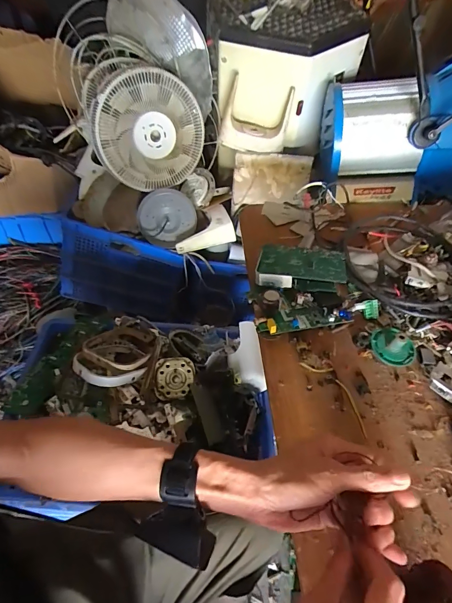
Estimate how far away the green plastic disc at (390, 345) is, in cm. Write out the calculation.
Opposite edges: (370, 347), (415, 347)
True size ≈ 6.9 cm
Size in pixels = 415 − 370 = 45 px
Focal length ≈ 340 px
Distance from the camera = focal length × true size / size in pixels = 340 × 6.9 / 45 = 52.1 cm
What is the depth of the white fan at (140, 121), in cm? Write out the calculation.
Opposite edges: (146, 65), (146, 192)
True size ≈ 39.1 cm
Size in pixels = 192 − 65 = 127 px
Distance from the camera = focal length × true size / size in pixels = 340 × 39.1 / 127 = 104.7 cm
